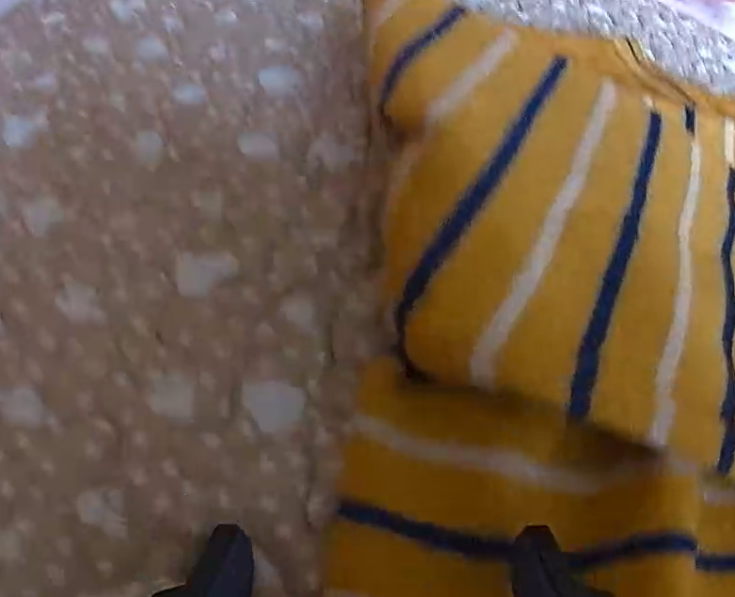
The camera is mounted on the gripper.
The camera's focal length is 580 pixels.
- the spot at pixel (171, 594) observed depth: 8.4 cm
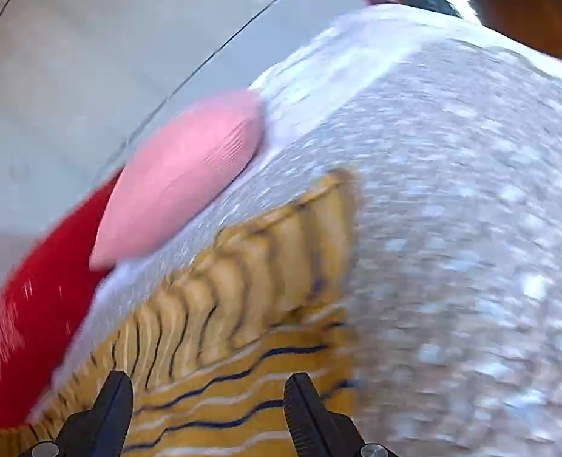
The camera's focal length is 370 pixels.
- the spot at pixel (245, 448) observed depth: 17.6 cm
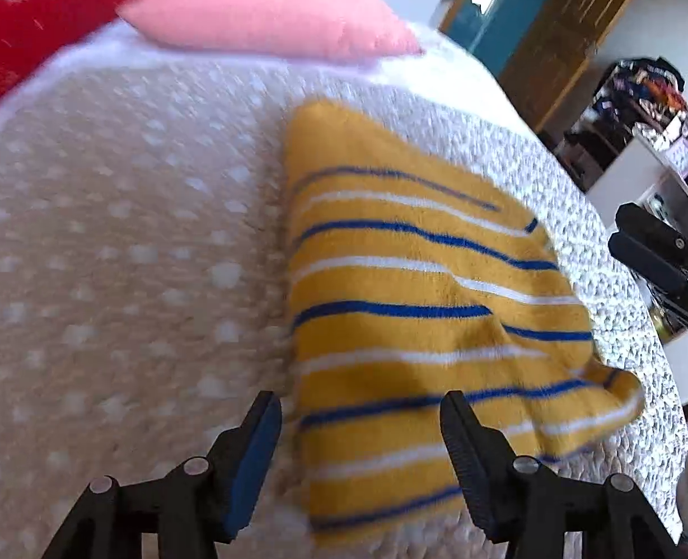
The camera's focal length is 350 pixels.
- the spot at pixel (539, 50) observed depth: 198.7 cm
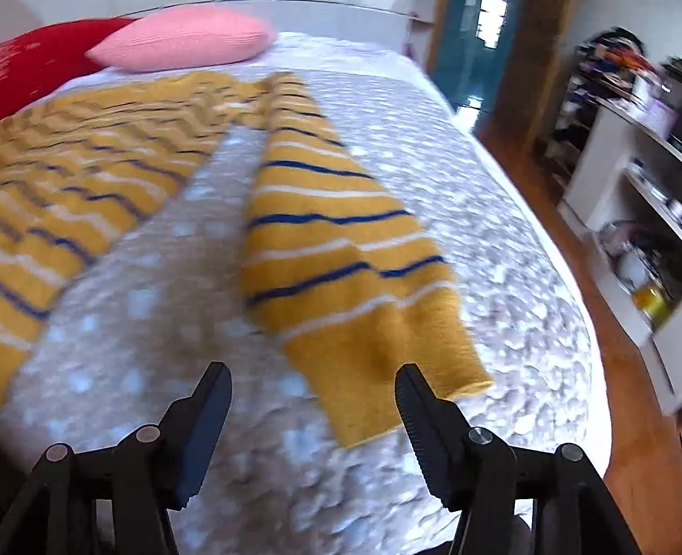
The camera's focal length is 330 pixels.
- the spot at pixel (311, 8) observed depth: 156.2 cm
